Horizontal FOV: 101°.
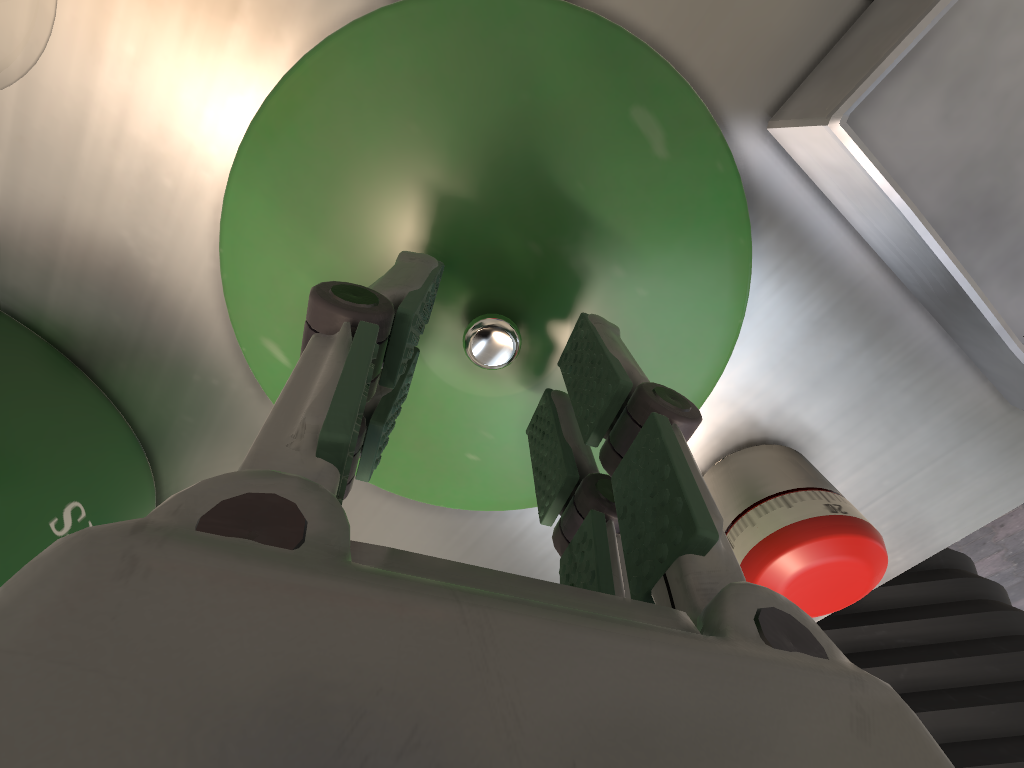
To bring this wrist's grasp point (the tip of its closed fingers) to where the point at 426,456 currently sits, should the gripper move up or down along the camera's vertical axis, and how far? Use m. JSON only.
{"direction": "down", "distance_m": 0.034}

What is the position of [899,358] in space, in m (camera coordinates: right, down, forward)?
(0.179, -0.012, 0.196)

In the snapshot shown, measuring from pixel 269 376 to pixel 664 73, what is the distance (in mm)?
175

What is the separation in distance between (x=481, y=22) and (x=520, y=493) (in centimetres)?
17.9

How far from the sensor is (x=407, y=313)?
0.290ft

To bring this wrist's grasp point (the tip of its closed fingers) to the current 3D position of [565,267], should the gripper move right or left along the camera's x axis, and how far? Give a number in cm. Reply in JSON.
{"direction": "right", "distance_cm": 2.6}

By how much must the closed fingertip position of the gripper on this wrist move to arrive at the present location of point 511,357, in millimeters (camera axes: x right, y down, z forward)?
(7, -8, 23)

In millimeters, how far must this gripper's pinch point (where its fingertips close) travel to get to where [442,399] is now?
54

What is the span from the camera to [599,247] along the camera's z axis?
14.9cm

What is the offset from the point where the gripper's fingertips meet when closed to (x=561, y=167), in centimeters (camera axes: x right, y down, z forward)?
(2.3, -6.9, 0.8)

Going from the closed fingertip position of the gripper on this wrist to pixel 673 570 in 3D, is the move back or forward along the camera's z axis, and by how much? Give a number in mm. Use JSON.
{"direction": "back", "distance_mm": 66}

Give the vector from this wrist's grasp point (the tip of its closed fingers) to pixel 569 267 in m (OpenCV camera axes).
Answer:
(0.028, -0.041, 0.023)

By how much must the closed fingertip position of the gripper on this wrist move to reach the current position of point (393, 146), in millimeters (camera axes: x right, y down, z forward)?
(-30, -73, 4)

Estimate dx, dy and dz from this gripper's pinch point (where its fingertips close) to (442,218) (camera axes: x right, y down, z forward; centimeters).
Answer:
(-1.6, -5.5, 1.4)

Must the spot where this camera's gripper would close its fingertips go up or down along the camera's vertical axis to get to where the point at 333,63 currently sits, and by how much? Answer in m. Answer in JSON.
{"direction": "up", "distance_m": 0.092}

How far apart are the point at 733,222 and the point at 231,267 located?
6.98 inches

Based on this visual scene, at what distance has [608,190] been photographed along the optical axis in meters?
0.141

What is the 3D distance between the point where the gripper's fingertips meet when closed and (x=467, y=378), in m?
0.045

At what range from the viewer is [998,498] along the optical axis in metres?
0.244

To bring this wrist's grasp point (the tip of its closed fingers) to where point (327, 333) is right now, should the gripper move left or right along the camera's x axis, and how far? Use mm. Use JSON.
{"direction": "left", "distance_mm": 27}
